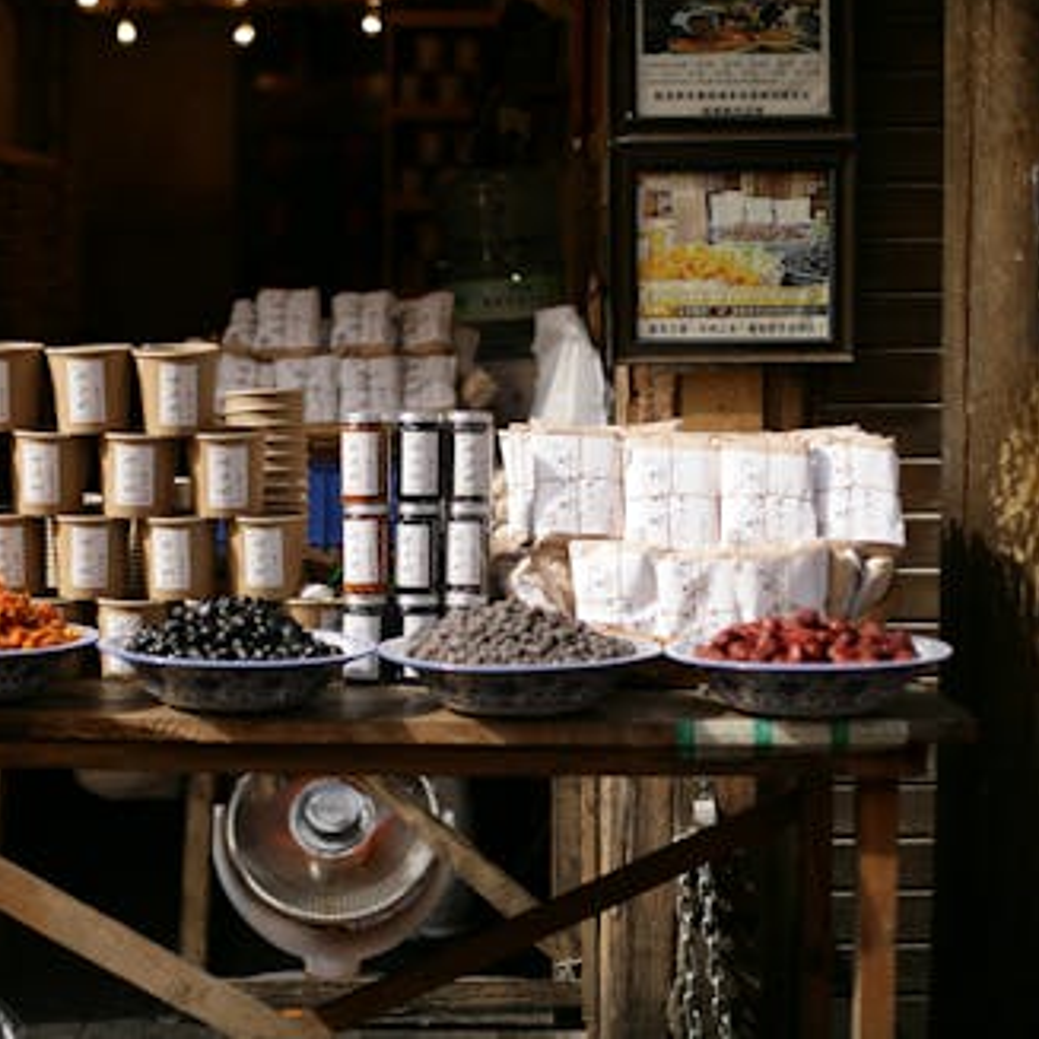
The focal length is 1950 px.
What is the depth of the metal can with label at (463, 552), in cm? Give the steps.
Opposite edges: (466, 501), (466, 591)
Real size ≈ 20.4 cm
Apparent size = 591 − 501 = 90 px
Depth = focal length × real size / apparent size = 1950 × 20.4 / 90 = 442.0 cm
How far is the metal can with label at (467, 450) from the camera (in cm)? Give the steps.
Opposite edges: (470, 410), (470, 500)
Real size ≈ 20.5 cm
Apparent size = 500 − 410 = 90 px
Depth = focal length × real size / apparent size = 1950 × 20.5 / 90 = 444.2 cm
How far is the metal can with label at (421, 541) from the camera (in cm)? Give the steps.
Opposite edges: (417, 502), (417, 592)
Real size ≈ 20.6 cm
Apparent size = 592 − 502 = 90 px
Depth = focal length × real size / apparent size = 1950 × 20.6 / 90 = 446.3 cm
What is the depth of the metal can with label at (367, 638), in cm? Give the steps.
Opposite edges: (364, 595), (360, 682)
Real size ≈ 19.7 cm
Apparent size = √((364 − 360)² + (682 − 595)²) = 87 px
Depth = focal length × real size / apparent size = 1950 × 19.7 / 87 = 441.6 cm
